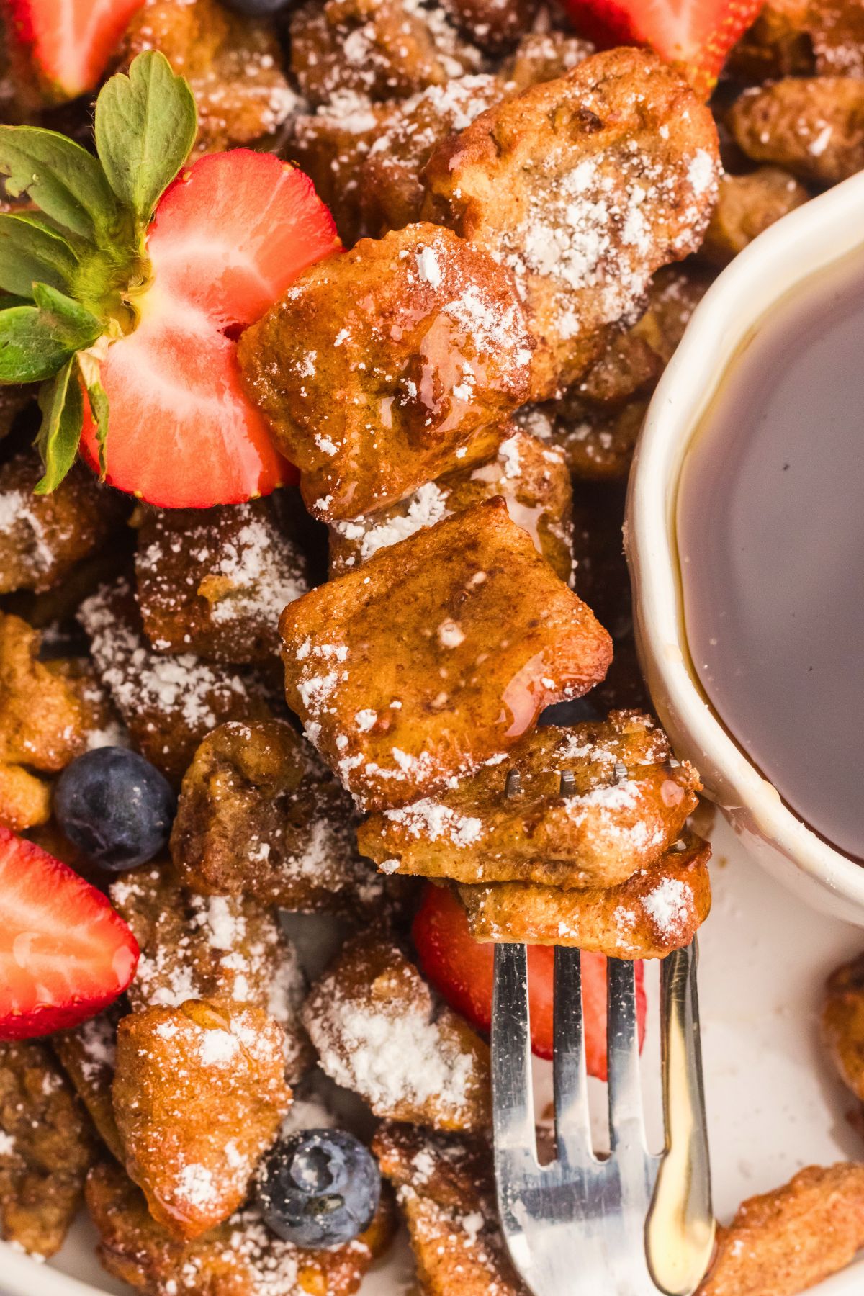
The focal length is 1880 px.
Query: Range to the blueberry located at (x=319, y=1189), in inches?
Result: ~8.5 inches
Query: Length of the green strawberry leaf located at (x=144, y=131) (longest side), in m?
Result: ~0.019 meters
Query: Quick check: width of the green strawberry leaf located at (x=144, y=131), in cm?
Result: ~1.0 centimeters
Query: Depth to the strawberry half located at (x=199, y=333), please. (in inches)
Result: ~8.3 inches
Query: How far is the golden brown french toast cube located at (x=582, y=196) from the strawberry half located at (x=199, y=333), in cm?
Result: ~4.6 centimeters
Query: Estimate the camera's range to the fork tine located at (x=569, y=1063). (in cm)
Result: ~21.7 centimeters
